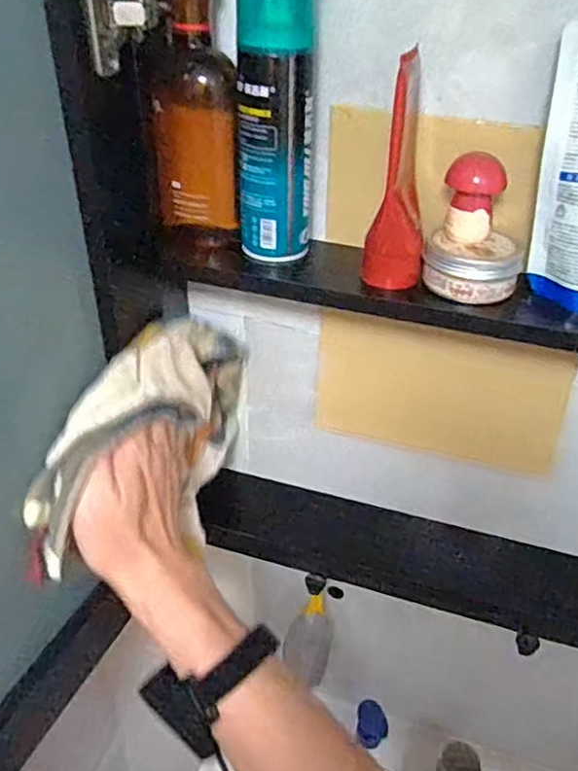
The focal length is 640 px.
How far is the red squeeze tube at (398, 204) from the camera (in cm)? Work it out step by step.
Edge pixels: (417, 46), (386, 291)
Actual size ≈ 16.7 cm
Size in pixels = √((417 − 386)² + (291 − 46)²) = 247 px
Depth = focal length × actual size / size in pixels = 640 × 16.7 / 247 = 43.3 cm
